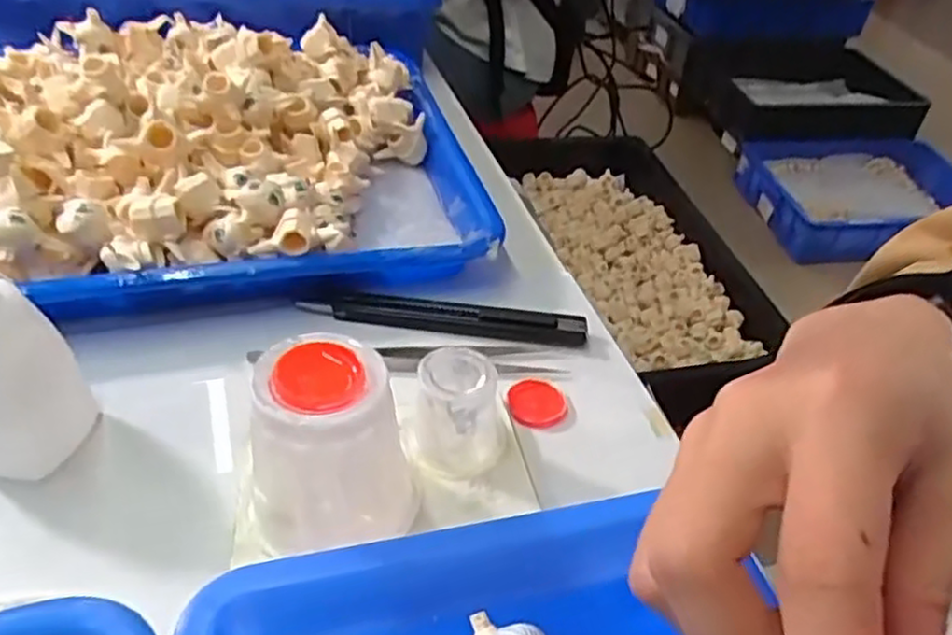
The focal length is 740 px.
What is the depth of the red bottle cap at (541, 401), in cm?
31.6
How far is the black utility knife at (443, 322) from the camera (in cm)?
34.5
